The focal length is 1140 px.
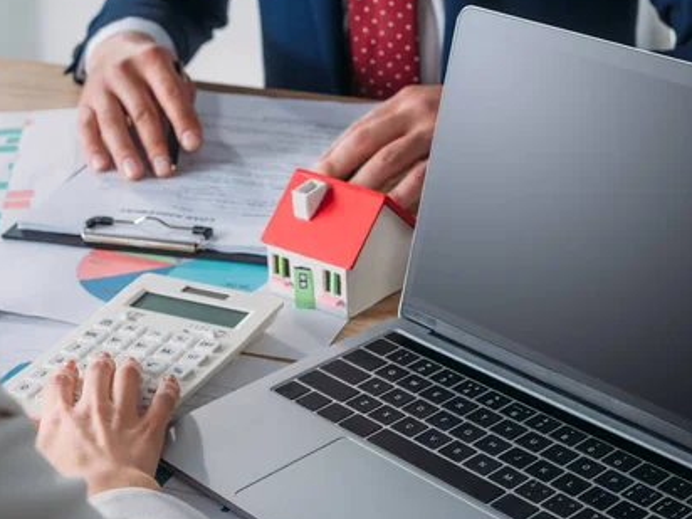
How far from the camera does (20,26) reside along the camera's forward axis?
3106mm

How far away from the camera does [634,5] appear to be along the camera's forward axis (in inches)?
61.9

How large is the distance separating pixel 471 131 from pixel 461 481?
0.91 ft

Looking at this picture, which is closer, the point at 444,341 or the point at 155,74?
the point at 444,341

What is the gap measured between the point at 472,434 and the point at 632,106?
0.82ft

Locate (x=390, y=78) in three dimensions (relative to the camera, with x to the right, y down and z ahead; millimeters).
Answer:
(60, -243, 1521)

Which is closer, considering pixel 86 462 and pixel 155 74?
pixel 86 462

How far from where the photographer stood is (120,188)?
120 centimetres

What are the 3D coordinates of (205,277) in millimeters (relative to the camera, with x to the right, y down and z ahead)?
(-127, 17, 1039)

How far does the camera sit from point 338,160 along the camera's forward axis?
1.14 m

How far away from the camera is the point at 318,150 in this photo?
4.12ft

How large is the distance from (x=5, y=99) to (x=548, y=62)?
0.84 m

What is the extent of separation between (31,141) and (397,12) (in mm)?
491

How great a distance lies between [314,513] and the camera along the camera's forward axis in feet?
2.37

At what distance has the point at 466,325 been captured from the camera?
0.88 meters

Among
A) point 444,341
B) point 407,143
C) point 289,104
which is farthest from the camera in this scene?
point 289,104

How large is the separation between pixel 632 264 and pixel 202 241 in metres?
0.45

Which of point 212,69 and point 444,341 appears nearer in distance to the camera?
point 444,341

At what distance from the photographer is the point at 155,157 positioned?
4.05 feet

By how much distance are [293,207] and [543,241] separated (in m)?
0.26

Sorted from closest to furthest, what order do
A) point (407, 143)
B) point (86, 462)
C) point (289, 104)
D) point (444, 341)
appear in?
point (86, 462) < point (444, 341) < point (407, 143) < point (289, 104)

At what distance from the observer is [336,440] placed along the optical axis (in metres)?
0.79

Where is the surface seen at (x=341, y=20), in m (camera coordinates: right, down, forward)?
(-0.01, -0.32, 1.51)
